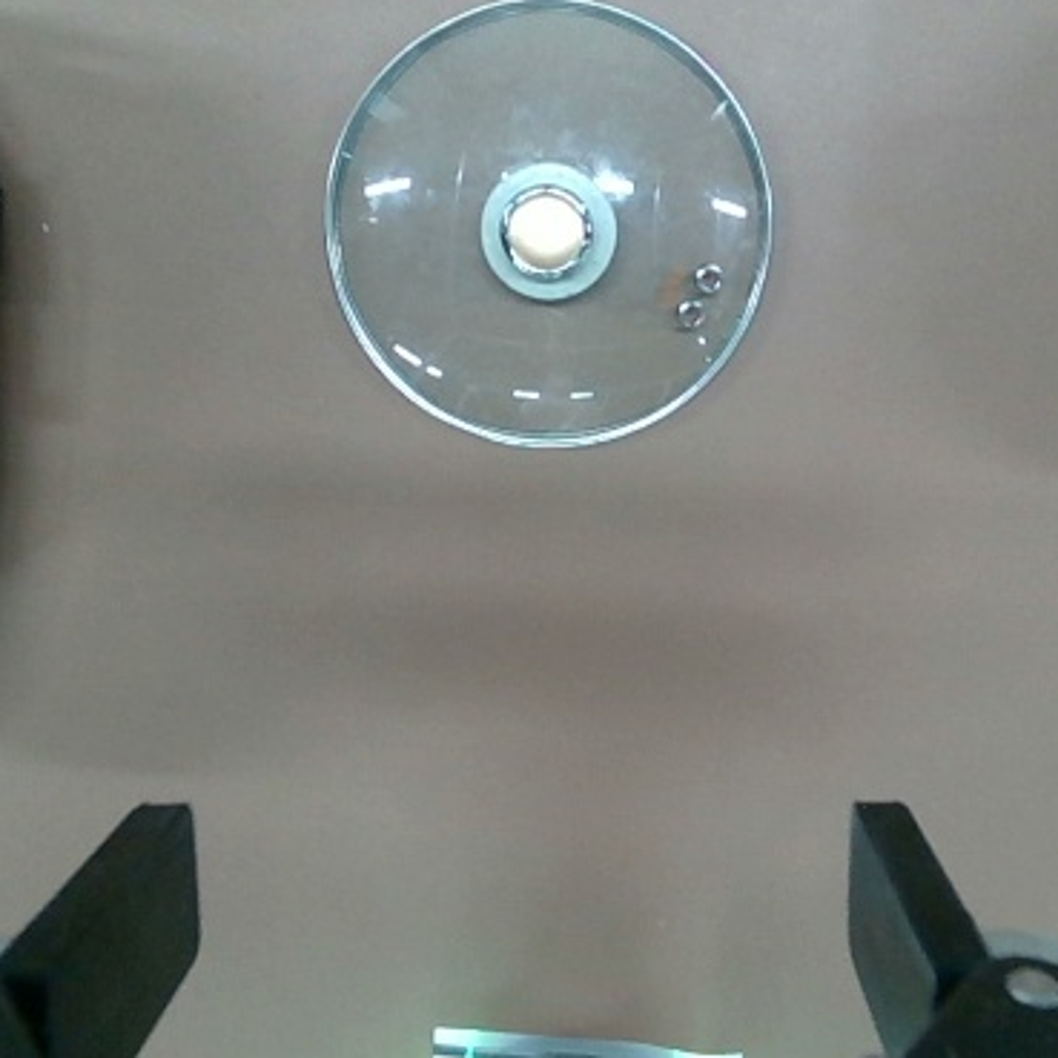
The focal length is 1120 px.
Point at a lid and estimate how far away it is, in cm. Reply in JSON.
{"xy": [551, 202], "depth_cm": 55.8}
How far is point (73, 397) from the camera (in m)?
0.617
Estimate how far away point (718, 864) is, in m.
0.667
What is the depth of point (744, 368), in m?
0.617
